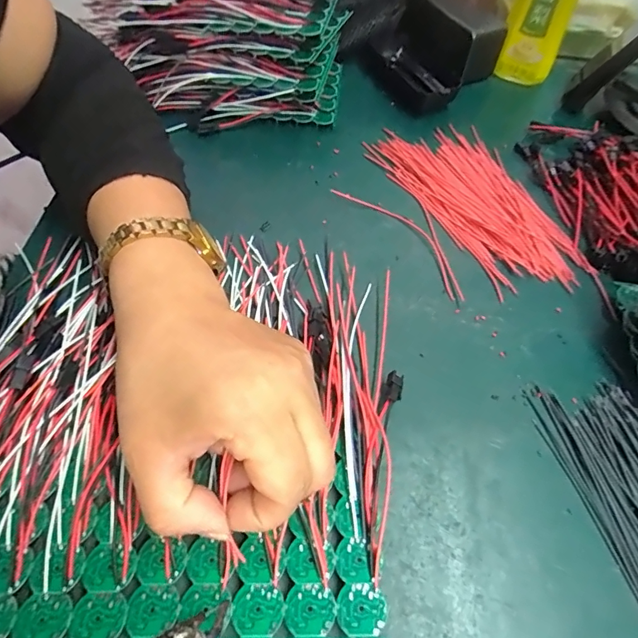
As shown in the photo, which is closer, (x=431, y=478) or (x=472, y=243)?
(x=431, y=478)

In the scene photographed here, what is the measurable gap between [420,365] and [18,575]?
8.57 inches

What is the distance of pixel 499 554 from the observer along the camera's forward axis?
21.2 cm

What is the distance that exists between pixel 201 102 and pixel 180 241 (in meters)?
0.236

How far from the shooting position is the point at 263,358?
17.4 cm

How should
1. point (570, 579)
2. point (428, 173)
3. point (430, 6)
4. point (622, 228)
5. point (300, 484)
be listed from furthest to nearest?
1. point (430, 6)
2. point (428, 173)
3. point (622, 228)
4. point (570, 579)
5. point (300, 484)

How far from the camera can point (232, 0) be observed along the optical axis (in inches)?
14.27

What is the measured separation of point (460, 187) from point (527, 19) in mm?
225

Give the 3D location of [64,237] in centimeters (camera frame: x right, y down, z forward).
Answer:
(-17.2, -5.6, 30.4)

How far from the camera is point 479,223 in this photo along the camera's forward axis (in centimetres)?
33.2

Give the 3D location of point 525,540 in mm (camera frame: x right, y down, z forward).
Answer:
(100, 107, 215)

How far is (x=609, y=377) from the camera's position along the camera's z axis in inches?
10.35

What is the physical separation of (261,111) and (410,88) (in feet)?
0.516

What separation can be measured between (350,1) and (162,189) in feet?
1.081

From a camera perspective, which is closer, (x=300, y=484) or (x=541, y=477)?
(x=300, y=484)

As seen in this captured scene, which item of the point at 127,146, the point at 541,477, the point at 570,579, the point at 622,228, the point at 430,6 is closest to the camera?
the point at 570,579

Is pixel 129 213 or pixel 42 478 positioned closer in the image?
pixel 42 478

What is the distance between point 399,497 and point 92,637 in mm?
142

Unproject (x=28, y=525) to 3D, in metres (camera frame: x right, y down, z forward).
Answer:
(-0.129, 0.092, 0.203)

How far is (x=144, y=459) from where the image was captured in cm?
17.3

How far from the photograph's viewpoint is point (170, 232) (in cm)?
22.7

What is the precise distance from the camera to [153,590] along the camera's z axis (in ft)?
0.628

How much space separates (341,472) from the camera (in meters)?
0.221
